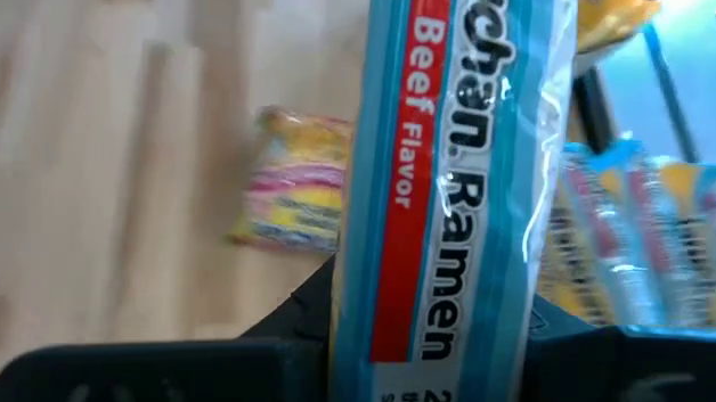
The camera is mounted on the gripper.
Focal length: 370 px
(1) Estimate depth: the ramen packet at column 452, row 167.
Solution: 2.0 in
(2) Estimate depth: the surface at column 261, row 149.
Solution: 10.8 in
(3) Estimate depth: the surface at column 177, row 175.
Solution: 11.3 in
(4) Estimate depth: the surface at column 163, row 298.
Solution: 10.2 in
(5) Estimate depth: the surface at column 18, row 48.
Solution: 11.7 in
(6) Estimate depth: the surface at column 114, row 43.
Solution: 12.3 in
